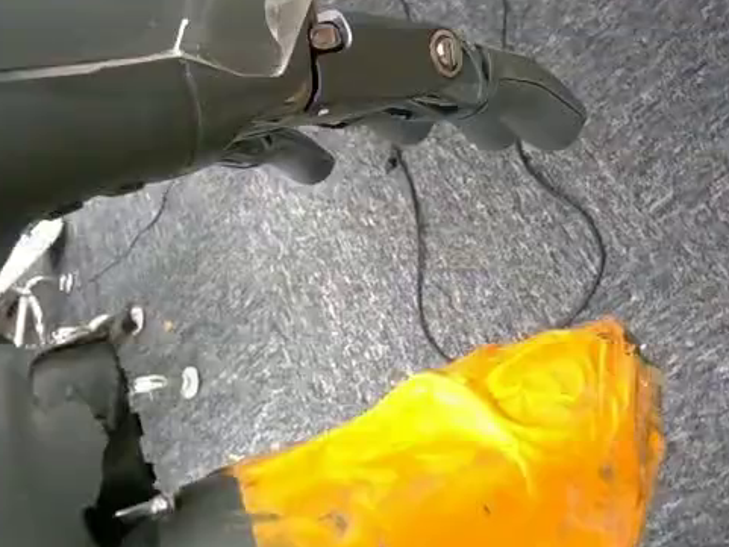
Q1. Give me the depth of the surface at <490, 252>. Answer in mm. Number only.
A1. 752

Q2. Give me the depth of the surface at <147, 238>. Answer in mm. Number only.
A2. 1218

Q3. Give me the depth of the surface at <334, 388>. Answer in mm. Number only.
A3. 865

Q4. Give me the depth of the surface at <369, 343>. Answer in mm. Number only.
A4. 843

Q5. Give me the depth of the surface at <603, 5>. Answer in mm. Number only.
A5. 724

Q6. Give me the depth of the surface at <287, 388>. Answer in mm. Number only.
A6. 922

